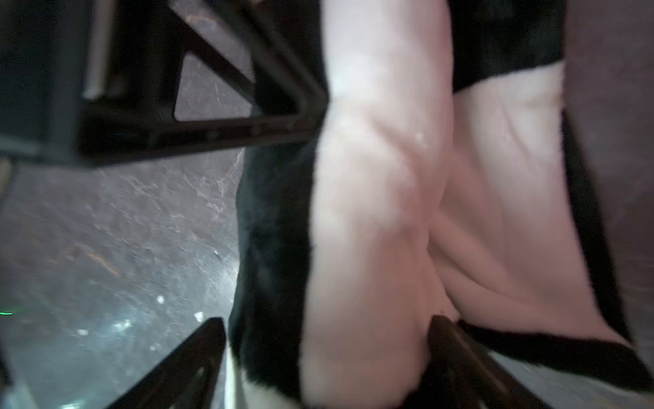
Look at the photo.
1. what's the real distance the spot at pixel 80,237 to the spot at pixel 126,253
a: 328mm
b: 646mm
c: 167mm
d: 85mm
d
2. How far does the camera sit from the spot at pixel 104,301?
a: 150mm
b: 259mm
b
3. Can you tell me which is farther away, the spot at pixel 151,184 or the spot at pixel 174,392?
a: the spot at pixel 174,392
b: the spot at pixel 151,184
b
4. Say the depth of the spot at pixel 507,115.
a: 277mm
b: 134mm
b
